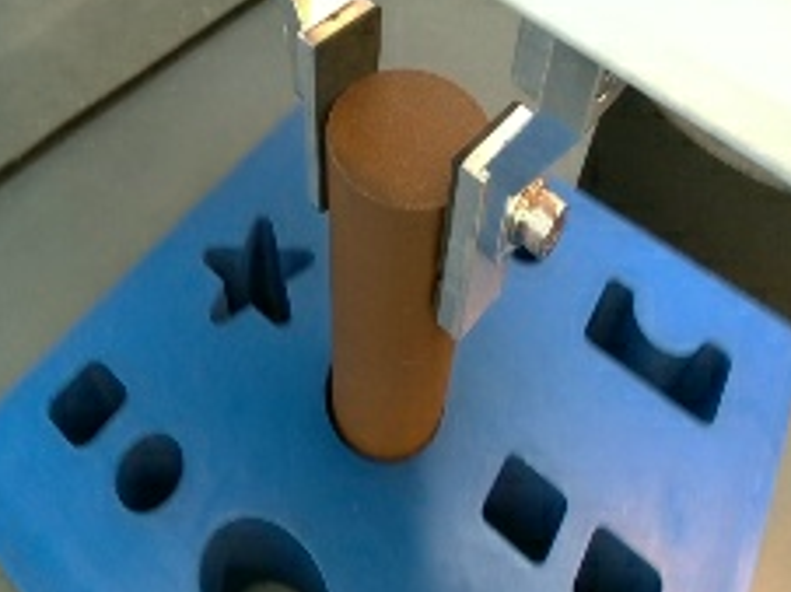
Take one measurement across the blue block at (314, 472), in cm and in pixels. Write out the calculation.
Physical size ≈ 25.3 cm
Opposite edges: (8, 397), (746, 578)
Size in the image = √((746 - 8)² + (578 - 397)²) = 760 px
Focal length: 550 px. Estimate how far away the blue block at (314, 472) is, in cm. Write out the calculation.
Distance from the camera = focal length × physical size / size in the image = 550 × 25.3 / 760 = 18.3 cm
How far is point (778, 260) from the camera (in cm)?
25.7
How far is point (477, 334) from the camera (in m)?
0.212
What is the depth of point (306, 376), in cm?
20.1
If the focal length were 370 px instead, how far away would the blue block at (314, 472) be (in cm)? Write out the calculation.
Distance from the camera = focal length × physical size / size in the image = 370 × 25.3 / 760 = 12.3 cm
